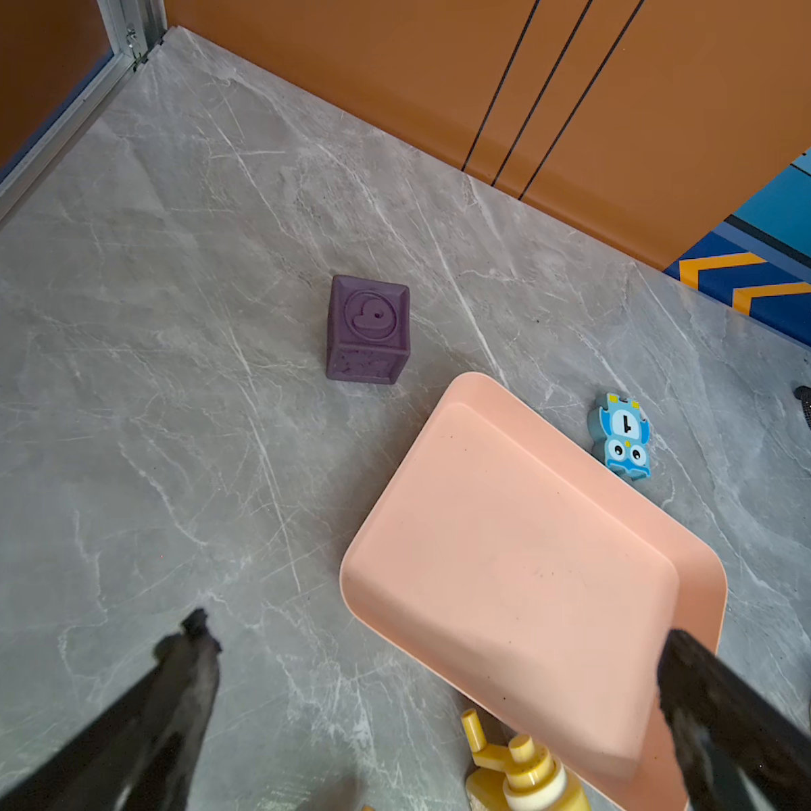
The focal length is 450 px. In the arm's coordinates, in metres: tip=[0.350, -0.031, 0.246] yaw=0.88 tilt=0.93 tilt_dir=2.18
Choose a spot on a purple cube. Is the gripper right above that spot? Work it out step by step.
Purple cube: pixel (367, 330)
Spot straight below the gripper: (323, 628)
Error right in the image ≈ 0.006 m
Error up in the image ≈ 0.179 m
Image right, in the arm's axes = (cos(yaw), sin(yaw)) = (cos(0.88), sin(0.88)) = (0.637, 0.771)
Image up, in the arm's axes = (-sin(yaw), cos(yaw)) = (-0.771, 0.637)
Move = error right × image right + error up × image up = 0.006 × (0.637, 0.771) + 0.179 × (-0.771, 0.637) = (-0.134, 0.119) m
Target = tip + move = (0.350, -0.031) + (-0.134, 0.119) = (0.216, 0.088) m
Distance to move = √((-0.134)² + 0.119²) = 0.179 m
Lined up (within 0.02 m)? 0.179 ≥ 0.02, so no
